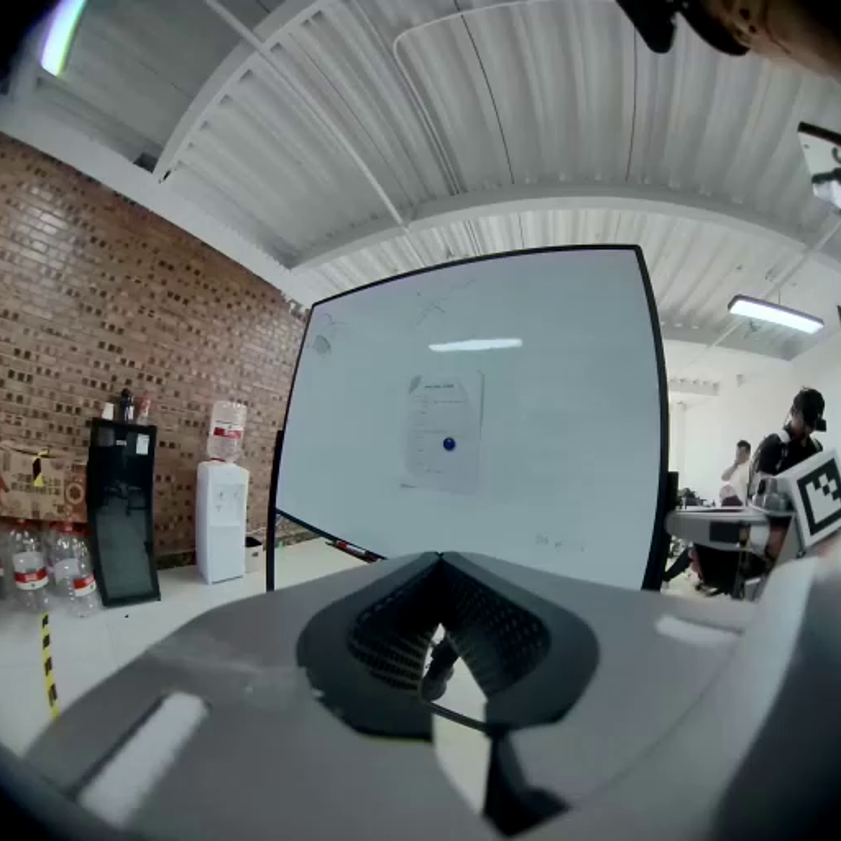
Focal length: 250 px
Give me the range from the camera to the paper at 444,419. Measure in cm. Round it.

It's roughly 59 centimetres from the lens.

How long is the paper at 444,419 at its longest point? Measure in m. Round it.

0.27 metres, roughly.

